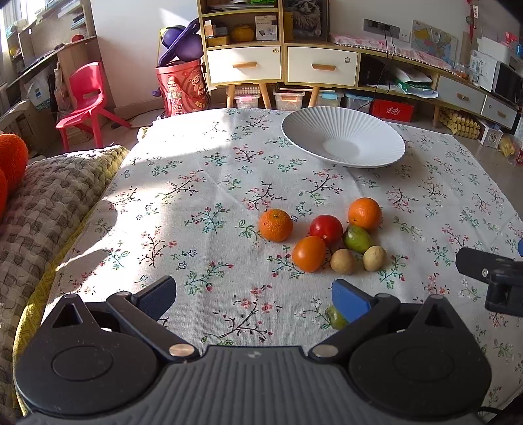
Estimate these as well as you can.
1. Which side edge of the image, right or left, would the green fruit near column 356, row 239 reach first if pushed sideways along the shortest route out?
right
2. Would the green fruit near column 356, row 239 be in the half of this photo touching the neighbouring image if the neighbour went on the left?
no
